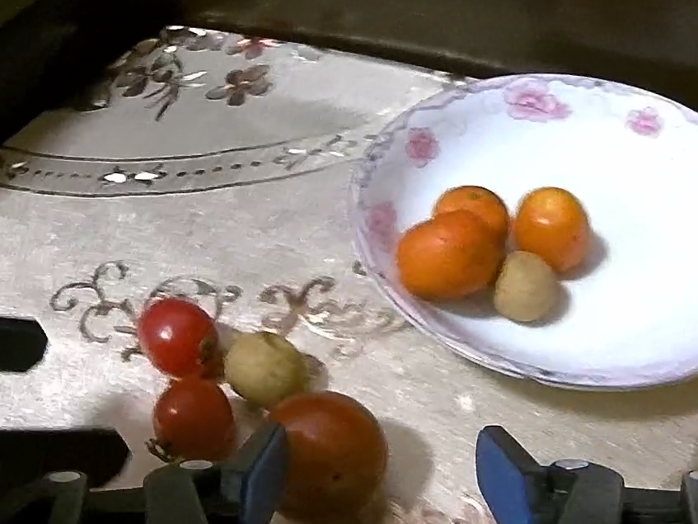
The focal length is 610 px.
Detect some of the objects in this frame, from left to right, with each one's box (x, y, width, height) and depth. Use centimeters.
red cherry tomato: [137, 298, 84, 79]; 21.3 cm
red cherry tomato: [153, 377, 84, 85]; 19.0 cm
orange tangerine: [396, 210, 107, 90]; 20.2 cm
orange tangerine: [433, 185, 76, 57]; 23.3 cm
orange tangerine: [513, 187, 79, 87]; 21.7 cm

